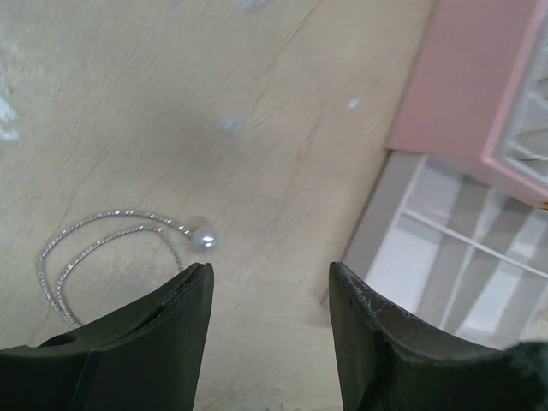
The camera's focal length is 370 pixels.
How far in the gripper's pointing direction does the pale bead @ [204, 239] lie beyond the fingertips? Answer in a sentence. Counting only the direction the gripper points, the pale bead @ [204, 239] is ahead of the jaw tips by 1.8 in.
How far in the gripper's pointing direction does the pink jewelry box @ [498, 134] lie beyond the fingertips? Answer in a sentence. Counting only the direction the gripper points, the pink jewelry box @ [498, 134] is ahead of the jaw tips by 2.8 in.
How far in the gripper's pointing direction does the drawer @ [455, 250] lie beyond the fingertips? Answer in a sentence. Counting only the direction the gripper points, the drawer @ [455, 250] is ahead of the jaw tips by 3.4 in.
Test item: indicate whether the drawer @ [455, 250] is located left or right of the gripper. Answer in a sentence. The lateral correction needed for the drawer @ [455, 250] is to the right.
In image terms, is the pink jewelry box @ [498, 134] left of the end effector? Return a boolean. False
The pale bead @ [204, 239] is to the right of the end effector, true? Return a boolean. False
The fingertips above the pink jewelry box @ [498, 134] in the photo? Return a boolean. False.
